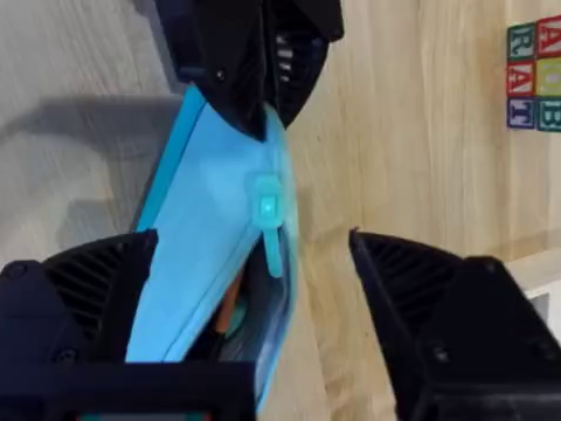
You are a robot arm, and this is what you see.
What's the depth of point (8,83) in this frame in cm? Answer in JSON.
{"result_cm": 25.7}
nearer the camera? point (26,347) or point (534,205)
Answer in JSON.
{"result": "point (26,347)"}
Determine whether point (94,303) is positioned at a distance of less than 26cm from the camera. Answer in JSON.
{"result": true}
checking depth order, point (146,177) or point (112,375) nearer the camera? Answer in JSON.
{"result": "point (112,375)"}
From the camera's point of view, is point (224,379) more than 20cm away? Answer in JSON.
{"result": false}
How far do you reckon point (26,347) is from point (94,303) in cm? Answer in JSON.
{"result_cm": 2.6}
